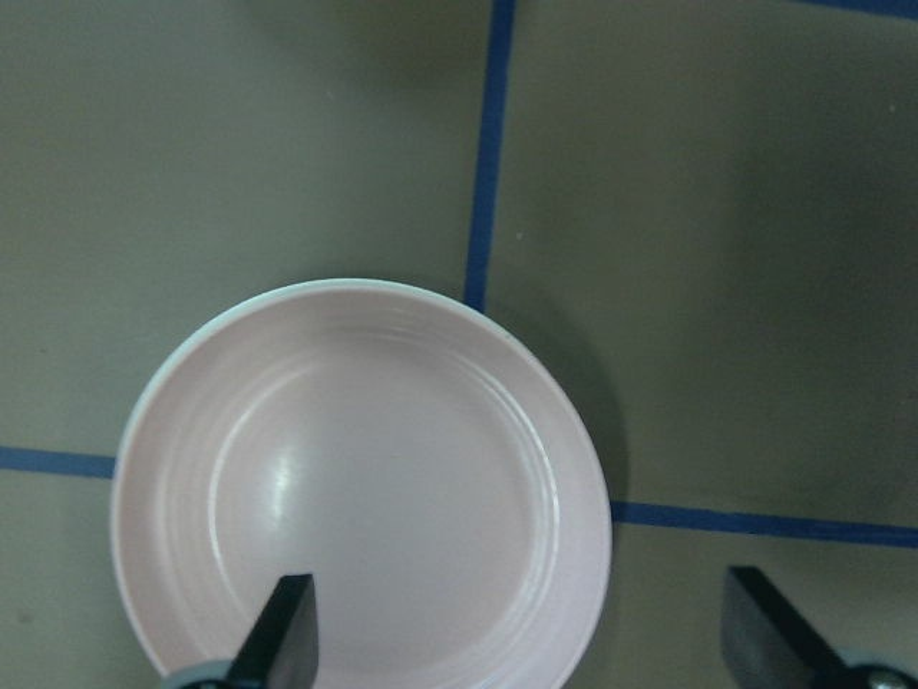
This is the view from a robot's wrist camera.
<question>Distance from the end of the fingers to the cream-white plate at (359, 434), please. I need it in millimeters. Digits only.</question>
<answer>150</answer>
